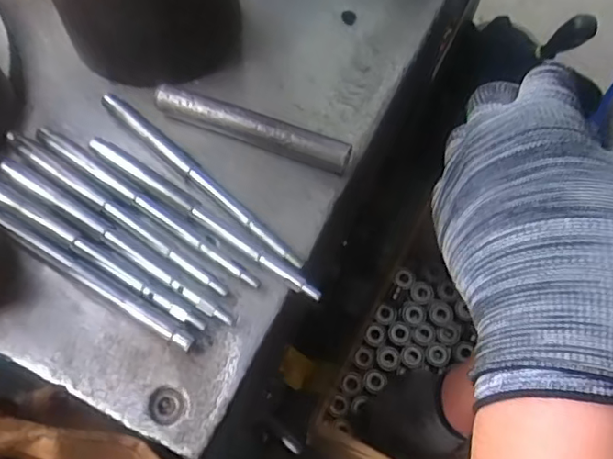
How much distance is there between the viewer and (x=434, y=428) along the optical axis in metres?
0.608

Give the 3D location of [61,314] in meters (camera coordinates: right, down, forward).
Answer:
(-0.151, 0.052, 0.358)

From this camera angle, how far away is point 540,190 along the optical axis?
0.228 meters

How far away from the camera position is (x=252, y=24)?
1.501 feet

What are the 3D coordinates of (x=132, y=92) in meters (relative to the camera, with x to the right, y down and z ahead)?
(-0.130, -0.102, 0.433)

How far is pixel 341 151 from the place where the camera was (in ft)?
1.294

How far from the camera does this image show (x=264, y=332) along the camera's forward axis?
357 mm

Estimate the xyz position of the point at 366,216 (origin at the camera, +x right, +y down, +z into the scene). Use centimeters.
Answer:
(8.0, -1.8, 77.7)

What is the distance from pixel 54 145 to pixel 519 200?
0.308 meters

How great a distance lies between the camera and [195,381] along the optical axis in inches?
13.54

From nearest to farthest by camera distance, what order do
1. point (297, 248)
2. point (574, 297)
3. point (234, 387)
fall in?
1. point (574, 297)
2. point (234, 387)
3. point (297, 248)

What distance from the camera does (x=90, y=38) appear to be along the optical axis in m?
0.400

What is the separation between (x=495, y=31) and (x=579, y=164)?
63.8 cm

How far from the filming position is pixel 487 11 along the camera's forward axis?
104.9 cm

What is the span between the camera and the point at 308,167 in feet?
1.326

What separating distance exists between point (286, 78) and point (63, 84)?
0.165m

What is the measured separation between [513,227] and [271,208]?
196 millimetres

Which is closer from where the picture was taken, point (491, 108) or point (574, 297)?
point (574, 297)

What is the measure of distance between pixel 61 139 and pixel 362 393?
50.0 cm

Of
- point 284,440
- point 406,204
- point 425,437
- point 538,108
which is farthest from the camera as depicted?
point 406,204

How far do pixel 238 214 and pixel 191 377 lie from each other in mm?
107

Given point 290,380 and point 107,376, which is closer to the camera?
point 107,376

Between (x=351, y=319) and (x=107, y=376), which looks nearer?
(x=107, y=376)
